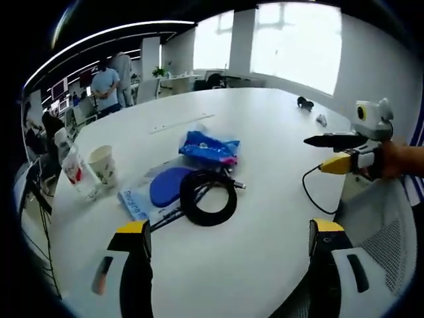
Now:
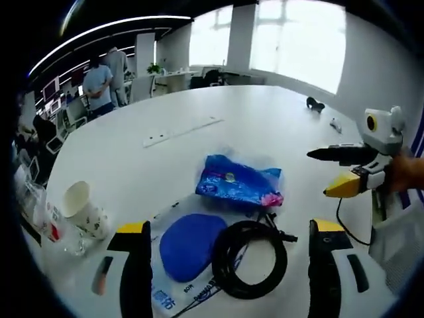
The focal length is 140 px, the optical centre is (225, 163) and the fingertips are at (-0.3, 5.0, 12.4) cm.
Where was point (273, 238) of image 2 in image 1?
[227, 184]
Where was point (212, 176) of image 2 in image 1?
[190, 144]
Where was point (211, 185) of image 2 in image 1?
[189, 149]
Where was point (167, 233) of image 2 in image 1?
[156, 178]
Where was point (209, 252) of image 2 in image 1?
[179, 189]
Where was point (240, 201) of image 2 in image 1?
[207, 159]
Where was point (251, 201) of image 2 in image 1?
[214, 159]
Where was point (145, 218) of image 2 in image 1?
[145, 170]
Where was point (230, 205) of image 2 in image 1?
[202, 163]
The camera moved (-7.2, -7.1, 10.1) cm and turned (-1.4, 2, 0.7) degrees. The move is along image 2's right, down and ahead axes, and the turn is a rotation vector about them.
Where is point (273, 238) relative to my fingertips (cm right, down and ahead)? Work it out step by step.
Match in image 1: (227, 184)
Lens distortion: too large to triangulate
Depth ≈ 16.8 cm
Right of the camera ≈ 6.7 cm
Down from the camera ≈ 10.5 cm
Offset = (right, down, depth) - fingertips = (6.7, 10.5, 16.8) - (-0.3, 5.0, 12.4) = (7.0, 5.5, 4.4) cm
Would the fingertips close on that exact spot? no
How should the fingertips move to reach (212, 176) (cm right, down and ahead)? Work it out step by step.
Match in image 1: (190, 144)
Lens distortion: small
With the camera's turn undone = (190, 144) rotated by (1.4, -2, -0.7) degrees = (184, 141)
Disparity in y = 141 - 176 = -35 px
Pixels from centre = 141 - 163 = -22 px
Depth = (focal length * move down - pixels from centre * move ahead) / disparity = (140 * (-7.1) - (-22) * 10.1) / (-35) = (-994 - (-222.2)) / (-35) = -771.8 / (-35) = 22.1 cm
Right of the camera = (x - centre x) * depth / focal length = (212 - 225) * 22.1 / 140 = -2.1 cm
Down from the camera = (y - centre y) * depth / focal length = (176 - 163) * 22.1 / 140 = 2.1 cm
Offset = (right, down, depth) - fingertips = (-2.1, 2.1, 22.1) - (-0.3, 5.0, 12.4) = (-1.8, -2.9, 9.7) cm
Would the fingertips close on that exact spot? no
